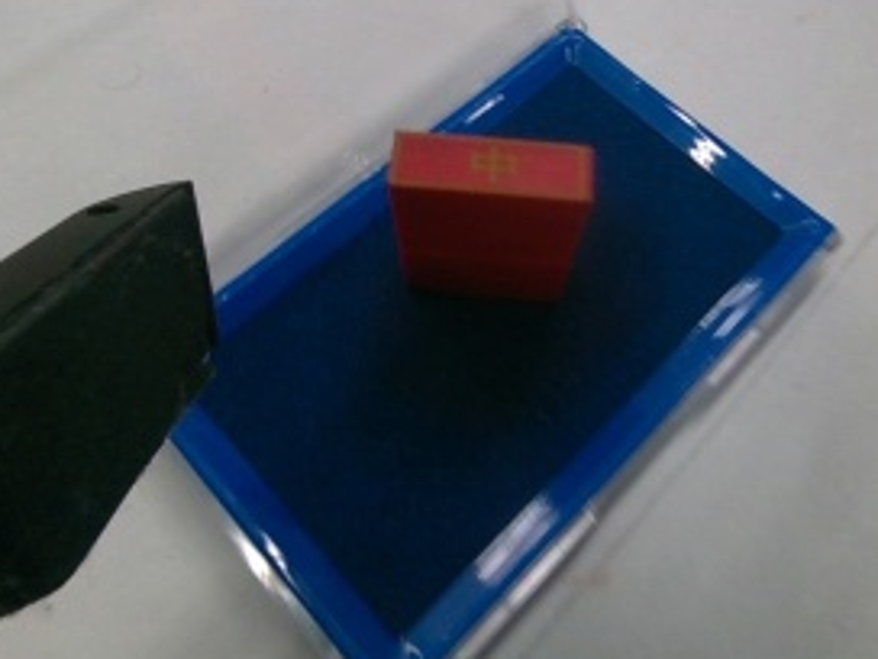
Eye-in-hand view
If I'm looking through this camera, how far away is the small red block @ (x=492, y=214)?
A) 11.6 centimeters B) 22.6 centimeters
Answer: A) 11.6 centimeters
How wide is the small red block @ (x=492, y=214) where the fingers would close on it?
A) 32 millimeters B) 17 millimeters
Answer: A) 32 millimeters
